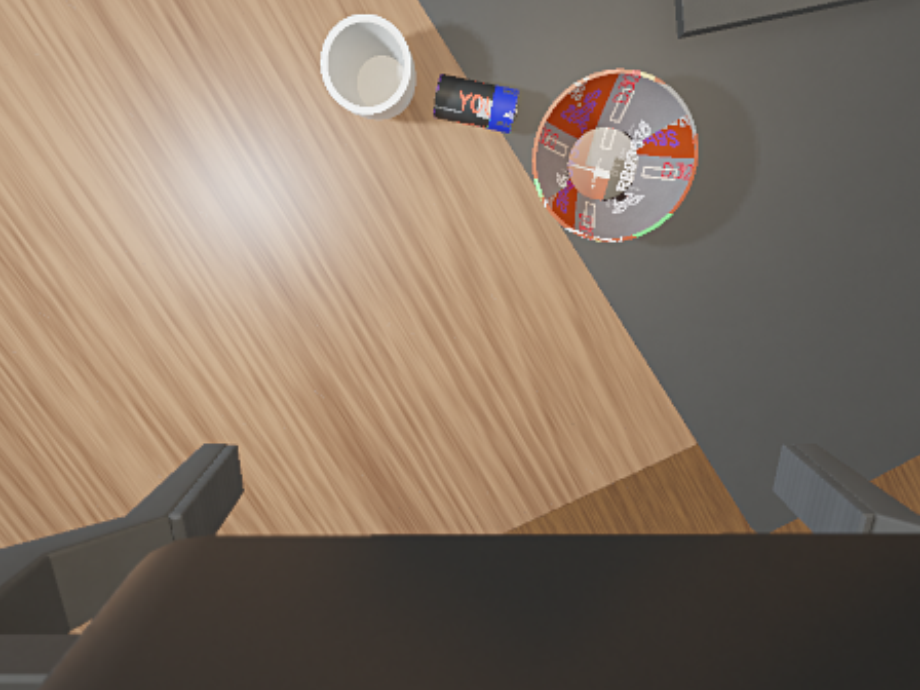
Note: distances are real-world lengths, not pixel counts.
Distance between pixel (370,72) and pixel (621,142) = 16.7 cm
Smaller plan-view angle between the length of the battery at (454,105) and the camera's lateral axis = 11°
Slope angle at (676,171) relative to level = 61°
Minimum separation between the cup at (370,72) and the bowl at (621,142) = 7.8 cm
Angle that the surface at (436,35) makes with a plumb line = 87°
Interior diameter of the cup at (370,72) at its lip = 4.4 cm
